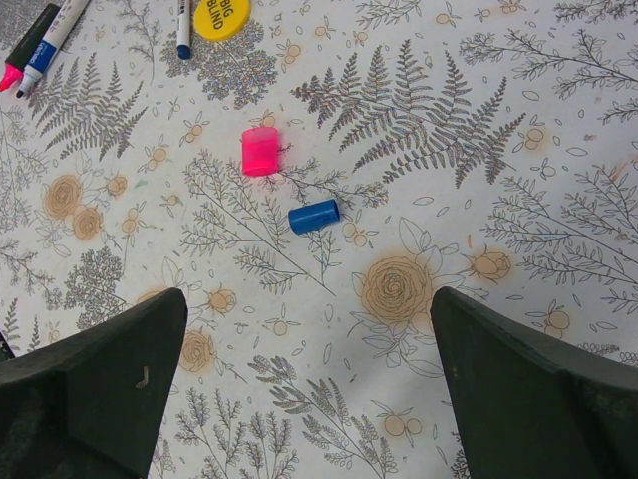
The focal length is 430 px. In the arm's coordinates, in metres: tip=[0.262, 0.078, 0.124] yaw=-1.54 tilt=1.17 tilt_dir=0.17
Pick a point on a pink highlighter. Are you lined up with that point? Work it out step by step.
Pink highlighter: pixel (260, 139)
Spot straight below the gripper: (371, 326)
Gap right in the image ≈ -0.069 m
Gap up in the image ≈ 0.127 m
Image right, in the arm's axes = (cos(yaw), sin(yaw)) = (cos(-1.54), sin(-1.54)) = (0.031, -1.000)
Image up, in the arm's axes = (-sin(yaw), cos(yaw)) = (1.000, 0.031)
Move = gap right × image right + gap up × image up = -0.069 × (0.031, -1.000) + 0.127 × (1.000, 0.031) = (0.125, 0.073) m
New position = tip + move = (0.262, 0.078) + (0.125, 0.073) = (0.387, 0.151) m
Length of the move = √(0.125² + 0.073²) = 0.145 m
Lined up (within 0.02 m)? 0.145 ≥ 0.02, so no
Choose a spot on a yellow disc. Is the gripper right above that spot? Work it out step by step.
Yellow disc: pixel (216, 24)
Spot straight below the gripper: (371, 326)
Gap right in the image ≈ -0.116 m
Gap up in the image ≈ 0.245 m
Image right, in the arm's axes = (cos(yaw), sin(yaw)) = (cos(-1.54), sin(-1.54)) = (0.031, -1.000)
Image up, in the arm's axes = (-sin(yaw), cos(yaw)) = (1.000, 0.031)
Move = gap right × image right + gap up × image up = -0.116 × (0.031, -1.000) + 0.245 × (1.000, 0.031) = (0.241, 0.124) m
New position = tip + move = (0.262, 0.078) + (0.241, 0.124) = (0.503, 0.202) m
Length of the move = √(0.241² + 0.124²) = 0.271 m
Lined up (within 0.02 m)? 0.271 ≥ 0.02, so no
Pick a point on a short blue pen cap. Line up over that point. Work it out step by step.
Short blue pen cap: pixel (310, 217)
Spot straight below the gripper: (371, 326)
Gap right in the image ≈ -0.034 m
Gap up in the image ≈ 0.068 m
Image right, in the arm's axes = (cos(yaw), sin(yaw)) = (cos(-1.54), sin(-1.54)) = (0.031, -1.000)
Image up, in the arm's axes = (-sin(yaw), cos(yaw)) = (1.000, 0.031)
Move = gap right × image right + gap up × image up = -0.034 × (0.031, -1.000) + 0.068 × (1.000, 0.031) = (0.067, 0.036) m
New position = tip + move = (0.262, 0.078) + (0.067, 0.036) = (0.329, 0.114) m
Length of the move = √(0.067² + 0.036²) = 0.076 m
Already lined up (within 0.02 m)? 0.076 ≥ 0.02, so no
